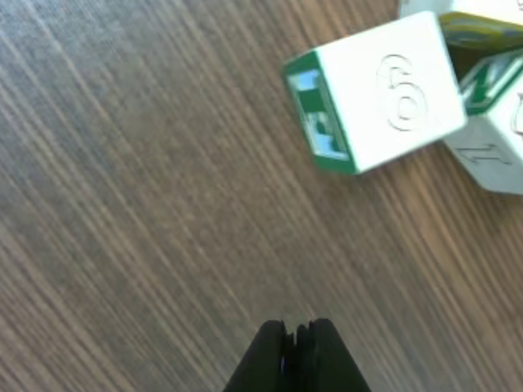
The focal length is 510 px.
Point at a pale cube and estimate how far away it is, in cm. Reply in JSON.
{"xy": [373, 91], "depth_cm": 11.2}
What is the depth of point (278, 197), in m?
0.138
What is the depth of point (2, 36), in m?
0.117
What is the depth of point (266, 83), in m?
0.135
